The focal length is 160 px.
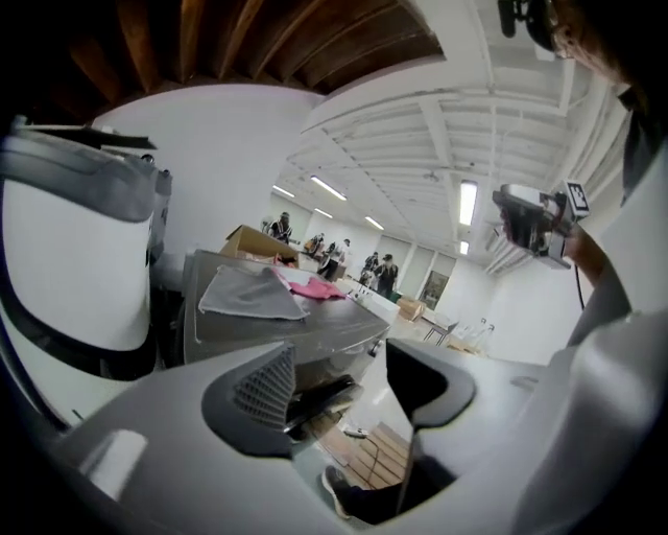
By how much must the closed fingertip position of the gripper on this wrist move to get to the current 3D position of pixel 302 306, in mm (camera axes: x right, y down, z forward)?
(-106, 64, 324)

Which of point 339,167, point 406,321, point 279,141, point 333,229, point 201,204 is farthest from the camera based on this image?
point 333,229

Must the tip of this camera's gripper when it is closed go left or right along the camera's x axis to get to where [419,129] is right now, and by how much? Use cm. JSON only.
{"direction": "right", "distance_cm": 90.2}

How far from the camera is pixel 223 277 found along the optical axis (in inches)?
14.70

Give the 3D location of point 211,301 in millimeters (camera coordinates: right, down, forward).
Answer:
(-249, 72, 261)

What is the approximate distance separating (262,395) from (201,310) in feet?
0.83

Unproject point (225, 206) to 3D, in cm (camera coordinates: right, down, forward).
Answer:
(-92.9, -49.7, 111.9)

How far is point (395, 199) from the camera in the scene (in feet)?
11.03

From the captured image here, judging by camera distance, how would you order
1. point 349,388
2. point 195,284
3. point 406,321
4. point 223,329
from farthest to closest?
point 406,321, point 349,388, point 195,284, point 223,329

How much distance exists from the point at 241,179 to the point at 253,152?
0.840 ft

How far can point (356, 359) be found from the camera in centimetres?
37.5

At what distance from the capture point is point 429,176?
1.56 meters

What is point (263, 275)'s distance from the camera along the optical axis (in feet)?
1.57

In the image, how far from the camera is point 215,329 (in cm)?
20.8

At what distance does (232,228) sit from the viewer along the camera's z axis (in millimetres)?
1239

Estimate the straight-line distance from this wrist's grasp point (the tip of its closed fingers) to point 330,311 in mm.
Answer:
374

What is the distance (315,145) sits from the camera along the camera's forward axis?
2.39 metres

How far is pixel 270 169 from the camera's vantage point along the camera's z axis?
1.27 metres

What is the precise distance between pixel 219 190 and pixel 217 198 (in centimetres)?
6.2

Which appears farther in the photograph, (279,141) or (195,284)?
(279,141)

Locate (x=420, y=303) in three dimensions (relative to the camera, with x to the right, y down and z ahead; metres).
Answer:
(2.616, 1.196, 4.515)

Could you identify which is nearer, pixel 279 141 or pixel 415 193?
pixel 279 141

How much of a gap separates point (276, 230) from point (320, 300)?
2.50m

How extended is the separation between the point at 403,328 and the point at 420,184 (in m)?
3.33

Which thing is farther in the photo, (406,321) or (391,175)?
(406,321)

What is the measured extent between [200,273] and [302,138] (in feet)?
9.66

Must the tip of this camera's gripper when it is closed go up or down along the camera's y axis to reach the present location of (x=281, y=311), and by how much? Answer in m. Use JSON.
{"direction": "down", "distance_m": 0.056}
